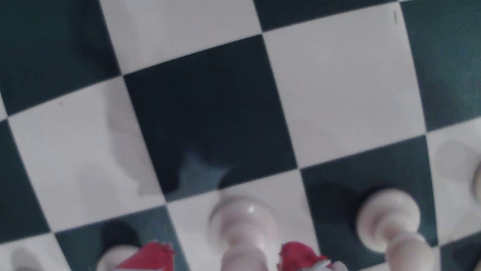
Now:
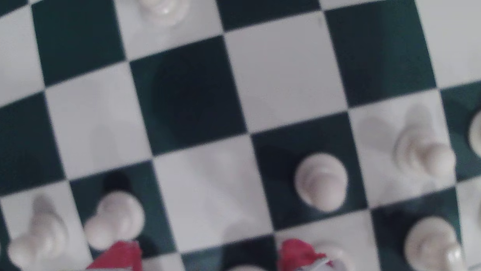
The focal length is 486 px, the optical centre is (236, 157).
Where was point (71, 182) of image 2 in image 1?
[58, 235]
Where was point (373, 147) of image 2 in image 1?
[451, 177]
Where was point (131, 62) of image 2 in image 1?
[127, 76]
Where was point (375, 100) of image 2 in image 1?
[458, 120]
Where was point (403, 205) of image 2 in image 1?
[475, 238]
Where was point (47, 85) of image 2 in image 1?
[10, 111]
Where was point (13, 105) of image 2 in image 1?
out of view
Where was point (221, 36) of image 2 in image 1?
[259, 37]
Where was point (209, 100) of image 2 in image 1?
[243, 126]
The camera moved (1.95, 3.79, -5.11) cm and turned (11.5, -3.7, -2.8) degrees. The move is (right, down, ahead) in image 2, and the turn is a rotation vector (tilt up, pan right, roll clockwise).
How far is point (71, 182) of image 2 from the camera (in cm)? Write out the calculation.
Same point in image 1: (58, 235)
Lens distortion: too large to triangulate
Depth by eye: about 18.2 cm
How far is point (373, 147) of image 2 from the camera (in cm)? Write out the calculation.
Same point in image 1: (451, 177)
Lens distortion: too large to triangulate
Depth by eye: about 17.1 cm
